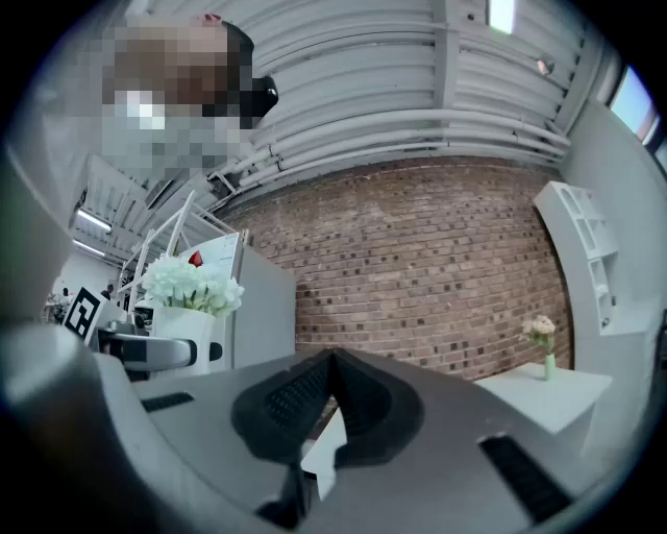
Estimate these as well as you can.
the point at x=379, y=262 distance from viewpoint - 1008 mm
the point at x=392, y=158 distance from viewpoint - 1292 mm
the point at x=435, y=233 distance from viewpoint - 968 mm
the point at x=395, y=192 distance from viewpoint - 1155 mm
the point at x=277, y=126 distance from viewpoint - 1199 mm
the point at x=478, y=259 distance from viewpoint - 827 mm
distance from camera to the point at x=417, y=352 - 774 mm
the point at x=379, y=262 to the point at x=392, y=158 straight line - 1077 mm
